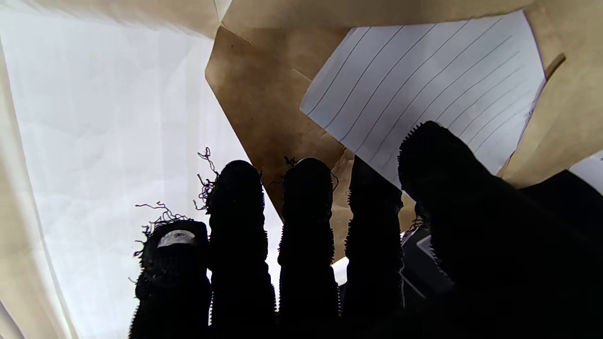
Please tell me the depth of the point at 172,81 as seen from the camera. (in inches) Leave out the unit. 15.3
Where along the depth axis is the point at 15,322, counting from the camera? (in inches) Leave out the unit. 17.3
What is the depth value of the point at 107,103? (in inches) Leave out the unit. 14.3
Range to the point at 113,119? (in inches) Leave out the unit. 14.7
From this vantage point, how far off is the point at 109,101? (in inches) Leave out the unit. 14.3
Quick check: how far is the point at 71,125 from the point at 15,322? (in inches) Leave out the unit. 15.2
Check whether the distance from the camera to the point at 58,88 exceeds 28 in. No
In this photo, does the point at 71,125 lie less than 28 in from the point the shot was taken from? Yes
